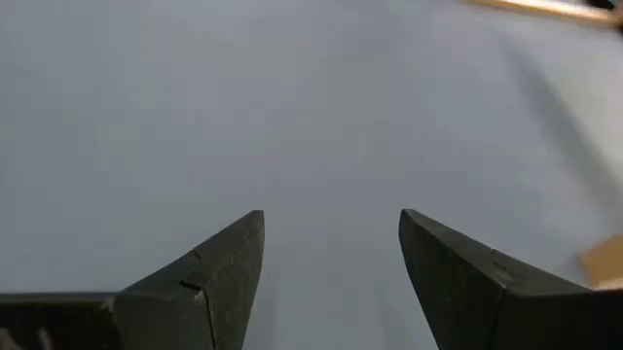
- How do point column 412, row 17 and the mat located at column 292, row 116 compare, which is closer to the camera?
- The mat located at column 292, row 116 is nearer.
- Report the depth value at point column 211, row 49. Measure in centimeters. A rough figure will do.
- About 25 centimeters from the camera.
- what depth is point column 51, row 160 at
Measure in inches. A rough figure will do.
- Its depth is about 7 inches.
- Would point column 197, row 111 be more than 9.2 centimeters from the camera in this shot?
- Yes.
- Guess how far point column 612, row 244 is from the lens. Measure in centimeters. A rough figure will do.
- It's 18 centimeters away.
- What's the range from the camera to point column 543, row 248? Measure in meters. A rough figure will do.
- Depth: 0.19 meters.
